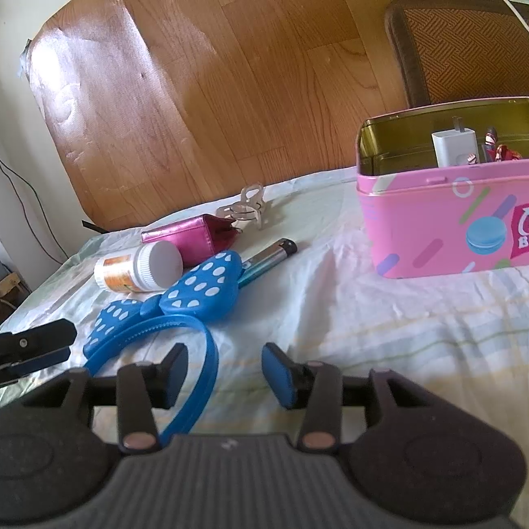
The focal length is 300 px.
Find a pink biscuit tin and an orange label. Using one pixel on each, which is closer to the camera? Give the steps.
Pink biscuit tin: at (432, 221), depth ≈ 14.4 cm
Orange label: at (118, 278), depth ≈ 31.6 cm
Depths: 14.4 < 31.6
Answer: pink biscuit tin
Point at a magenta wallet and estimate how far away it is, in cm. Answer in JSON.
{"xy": [200, 237], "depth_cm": 31.3}
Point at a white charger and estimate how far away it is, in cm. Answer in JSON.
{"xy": [455, 144], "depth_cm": 21.4}
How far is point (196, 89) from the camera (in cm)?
42.8
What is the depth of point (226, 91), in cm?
41.9
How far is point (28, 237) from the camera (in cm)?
72.7
